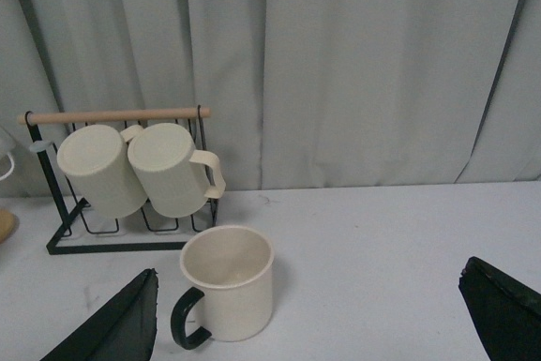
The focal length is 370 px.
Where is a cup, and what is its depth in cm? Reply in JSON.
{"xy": [227, 260], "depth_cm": 43.6}
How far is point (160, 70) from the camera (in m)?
0.496
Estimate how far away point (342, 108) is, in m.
0.543
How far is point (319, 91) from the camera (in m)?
0.524
